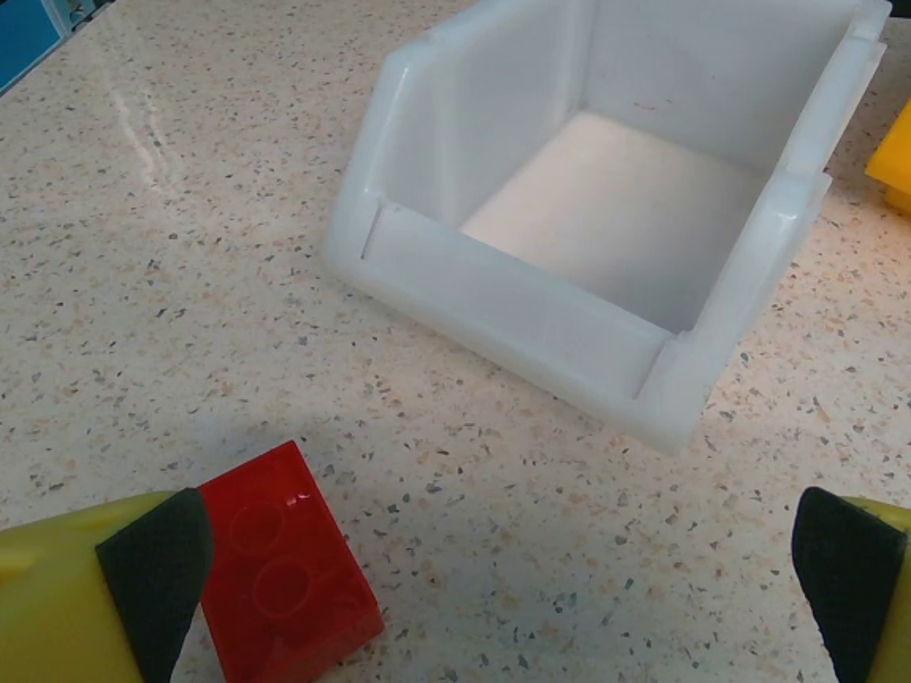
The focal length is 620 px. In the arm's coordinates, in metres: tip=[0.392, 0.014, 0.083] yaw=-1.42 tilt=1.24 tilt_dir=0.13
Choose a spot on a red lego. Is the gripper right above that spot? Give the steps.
Red lego: at (289, 599)
Spot straight below the gripper: (484, 656)
Gap right in the image ~ -0.043 m
Gap up in the image ~ 0.004 m
Image right, in the arm's axes = (cos(yaw), sin(yaw)) = (cos(-1.42), sin(-1.42)) = (0.150, -0.989)
Image up, in the arm's axes = (-sin(yaw), cos(yaw)) = (0.989, 0.150)
Move = gap right * image right + gap up * image up = -0.043 * (0.150, -0.989) + 0.004 * (0.989, 0.150) = (-0.002, 0.043) m
Target = tip + move = (0.392, 0.014) + (-0.002, 0.043) = (0.390, 0.057) m
Distance to move = sqrt((-0.002)**2 + 0.043**2) = 0.043 m
Lined up (within 0.02 m)? 0.043 >= 0.02, so no
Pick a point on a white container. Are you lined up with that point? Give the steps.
White container: at (583, 187)
Spot straight below the gripper: (484, 656)
Gap right in the image ~ 0.039 m
Gap up in the image ~ 0.181 m
Image right, in the arm's axes = (cos(yaw), sin(yaw)) = (cos(-1.42), sin(-1.42)) = (0.150, -0.989)
Image up, in the arm's axes = (-sin(yaw), cos(yaw)) = (0.989, 0.150)
Move = gap right * image right + gap up * image up = 0.039 * (0.150, -0.989) + 0.181 * (0.989, 0.150) = (0.185, -0.011) m
Target = tip + move = (0.392, 0.014) + (0.185, -0.011) = (0.577, 0.003) m
Distance to move = sqrt(0.185**2 + (-0.011)**2) = 0.185 m
Lined up (within 0.02 m)? 0.185 >= 0.02, so no
